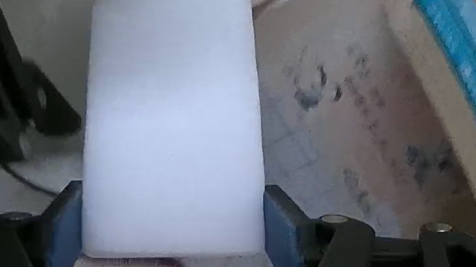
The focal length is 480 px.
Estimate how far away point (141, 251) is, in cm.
12.2
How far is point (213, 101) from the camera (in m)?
0.14
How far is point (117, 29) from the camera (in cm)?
14.3
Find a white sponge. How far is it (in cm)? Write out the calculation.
Position in the image: (173, 120)
Opposite edges: (87, 115), (260, 112)
Span in pixels = sqrt((260 - 87)^2 + (115 - 112)^2) = 173 px
Real span: about 4.9 cm
Depth = focal length * real span / span in pixels = 480 * 4.9 / 173 = 13.6 cm
